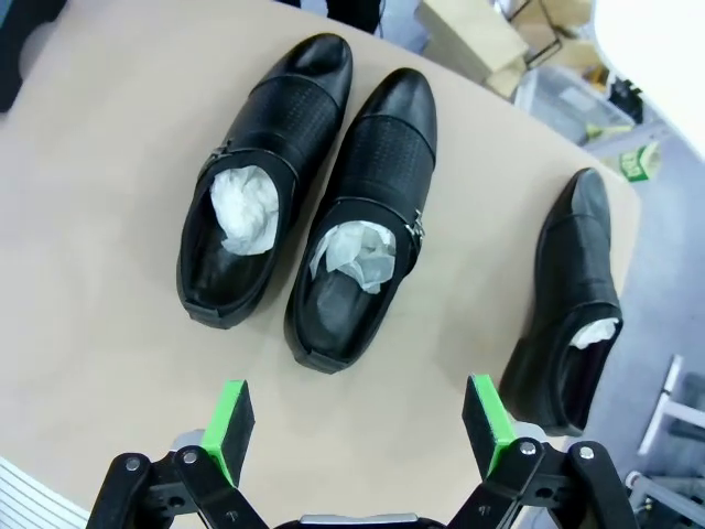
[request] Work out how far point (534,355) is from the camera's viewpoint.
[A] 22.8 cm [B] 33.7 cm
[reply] [B]
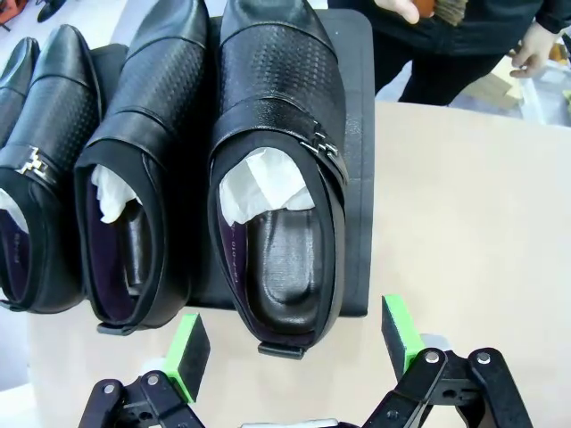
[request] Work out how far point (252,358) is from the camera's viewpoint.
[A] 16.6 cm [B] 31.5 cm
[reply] [B]
